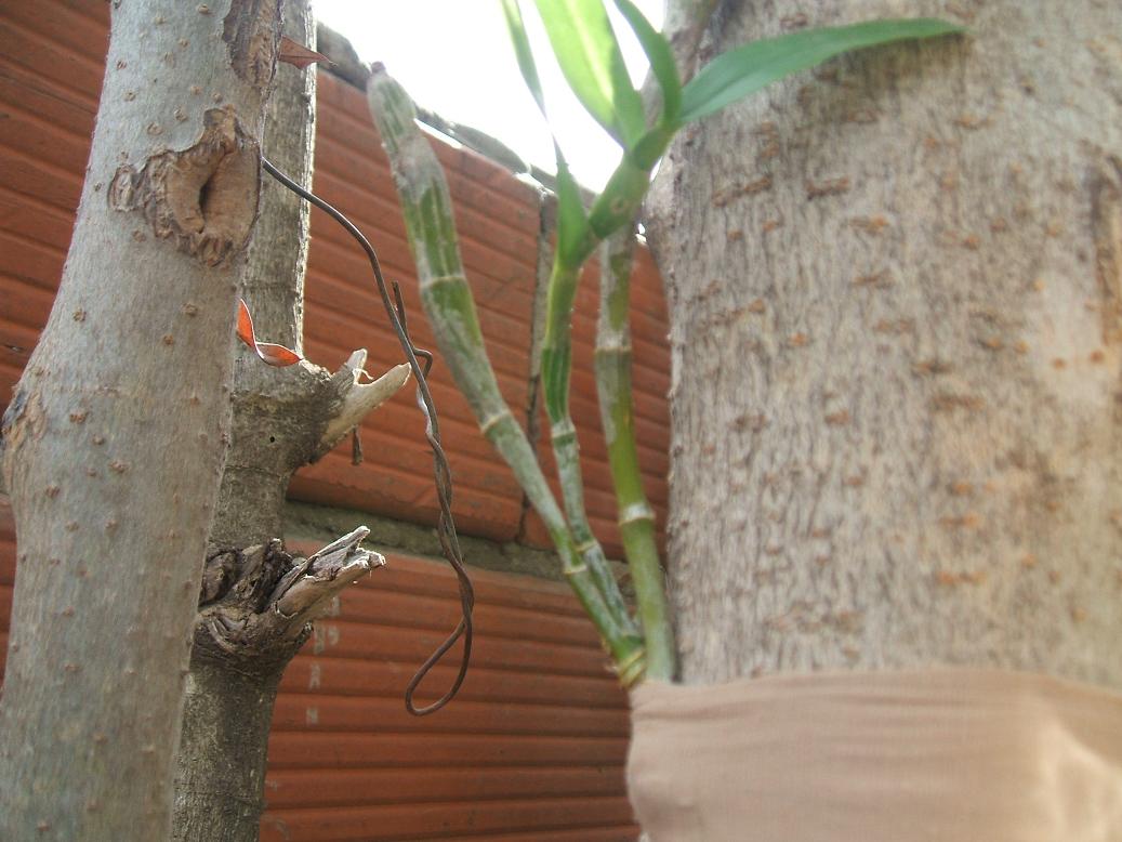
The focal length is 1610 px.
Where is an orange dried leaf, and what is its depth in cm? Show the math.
Location: (263, 349)
Opposite edges: (238, 317), (290, 365)
Size in the image = sqrt((290 - 238)^2 + (365 - 317)^2) = 71 px
True size ≈ 2.8 cm
Distance = focal length * true size / size in the image = 1610 * 2.8 / 71 = 63.5 cm
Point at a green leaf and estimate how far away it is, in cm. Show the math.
Location: (790, 58)
Opposite edges: (683, 94), (961, 27)
Size in the image = sqrt((961 - 683)^2 + (94 - 27)^2) = 286 px
True size ≈ 7.9 cm
Distance = focal length * true size / size in the image = 1610 * 7.9 / 286 = 44.5 cm
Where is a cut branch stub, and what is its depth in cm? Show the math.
Location: (273, 596)
Opposite edges: (194, 636), (371, 551)
Size in the image = sqrt((371 - 194)^2 + (636 - 551)^2) = 196 px
True size ≈ 7.4 cm
Distance = focal length * true size / size in the image = 1610 * 7.4 / 196 = 60.8 cm
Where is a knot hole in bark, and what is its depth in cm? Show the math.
Location: (199, 189)
Opposite edges: (148, 220), (260, 154)
Size in the image = sqrt((260 - 148)^2 + (220 - 154)^2) = 130 px
True size ≈ 4.0 cm
Distance = focal length * true size / size in the image = 1610 * 4.0 / 130 = 49.5 cm
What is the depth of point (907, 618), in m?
0.415
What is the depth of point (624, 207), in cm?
45.2
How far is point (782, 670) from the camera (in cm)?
42.3
